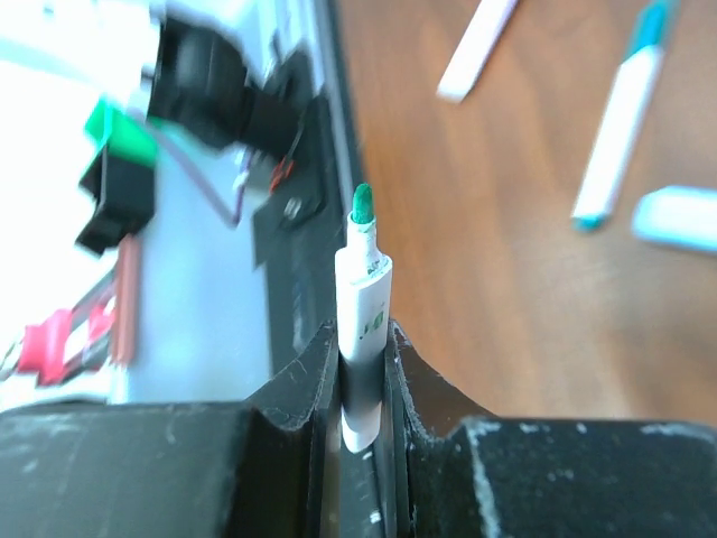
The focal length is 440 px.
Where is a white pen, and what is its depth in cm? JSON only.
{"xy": [639, 72], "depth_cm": 22.5}
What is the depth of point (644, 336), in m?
0.213
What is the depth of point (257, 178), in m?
0.487
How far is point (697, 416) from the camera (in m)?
0.194
